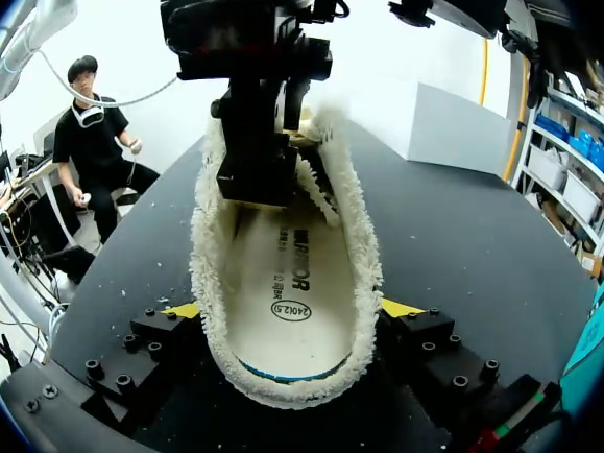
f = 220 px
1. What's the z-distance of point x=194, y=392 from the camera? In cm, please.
7.5 centimetres, roughly.
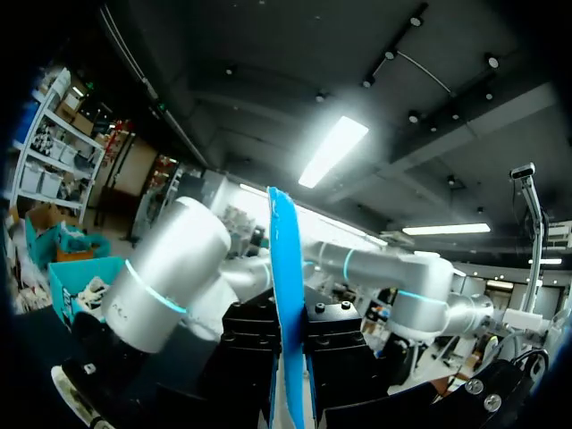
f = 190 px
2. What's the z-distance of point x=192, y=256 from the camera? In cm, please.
16.3 centimetres, roughly.
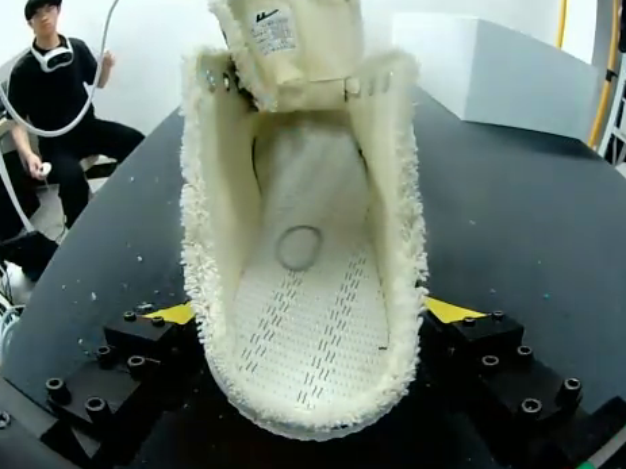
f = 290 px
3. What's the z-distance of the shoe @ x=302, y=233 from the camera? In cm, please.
15.2 centimetres, roughly.
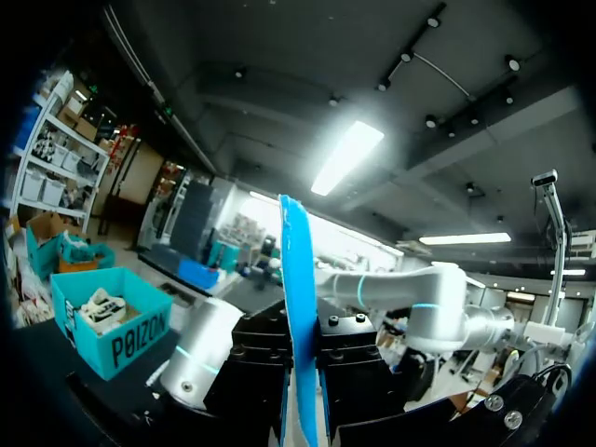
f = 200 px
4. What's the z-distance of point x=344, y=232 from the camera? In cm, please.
627.9 centimetres, roughly.
